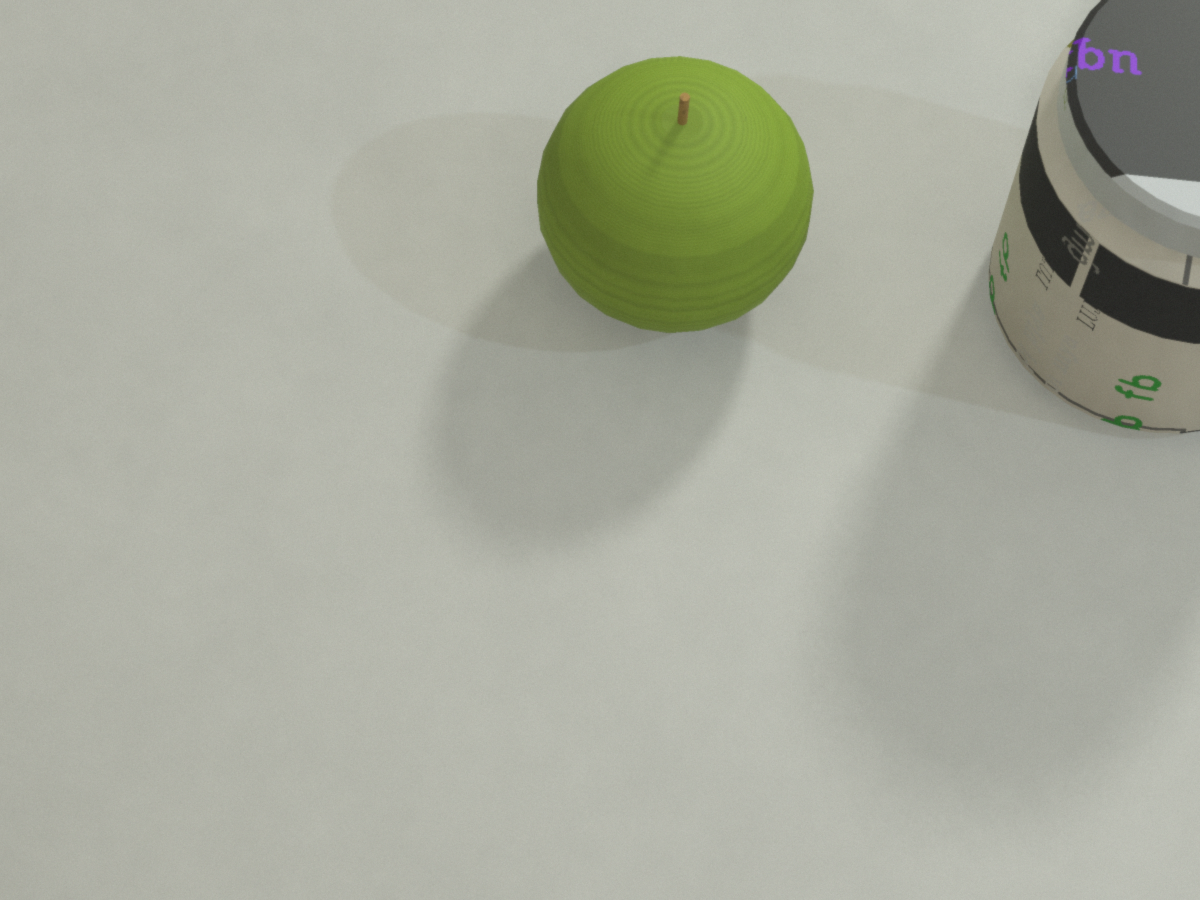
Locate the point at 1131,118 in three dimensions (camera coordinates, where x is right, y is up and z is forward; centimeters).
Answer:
(12.5, 7.8, 58.2)

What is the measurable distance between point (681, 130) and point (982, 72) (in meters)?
0.132

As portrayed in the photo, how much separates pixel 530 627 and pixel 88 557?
114 millimetres

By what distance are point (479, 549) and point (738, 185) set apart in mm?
113

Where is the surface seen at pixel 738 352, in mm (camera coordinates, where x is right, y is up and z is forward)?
(37, 26, 661)

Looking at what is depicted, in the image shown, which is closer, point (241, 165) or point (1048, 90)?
point (1048, 90)

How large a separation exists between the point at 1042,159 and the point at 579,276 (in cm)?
11.9

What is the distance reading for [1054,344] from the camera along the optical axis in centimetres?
63.4

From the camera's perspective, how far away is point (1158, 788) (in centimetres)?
60.6

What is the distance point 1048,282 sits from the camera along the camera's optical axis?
24.40 inches

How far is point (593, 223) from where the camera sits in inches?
24.27

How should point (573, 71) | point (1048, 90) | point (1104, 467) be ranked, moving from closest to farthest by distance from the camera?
1. point (1048, 90)
2. point (1104, 467)
3. point (573, 71)

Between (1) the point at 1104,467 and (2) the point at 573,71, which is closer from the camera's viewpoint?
(1) the point at 1104,467

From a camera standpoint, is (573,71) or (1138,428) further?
(573,71)

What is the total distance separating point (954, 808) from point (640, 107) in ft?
0.622

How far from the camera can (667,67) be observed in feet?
2.061

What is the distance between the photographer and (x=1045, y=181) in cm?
60.1

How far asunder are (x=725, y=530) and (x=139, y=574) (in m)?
0.149

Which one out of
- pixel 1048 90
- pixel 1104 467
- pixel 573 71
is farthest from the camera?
pixel 573 71

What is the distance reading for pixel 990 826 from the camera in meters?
0.600

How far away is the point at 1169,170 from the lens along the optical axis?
1.888ft

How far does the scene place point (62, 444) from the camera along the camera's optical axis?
2.104 ft

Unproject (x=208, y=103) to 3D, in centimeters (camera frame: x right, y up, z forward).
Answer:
(-11.0, 9.7, 69.3)
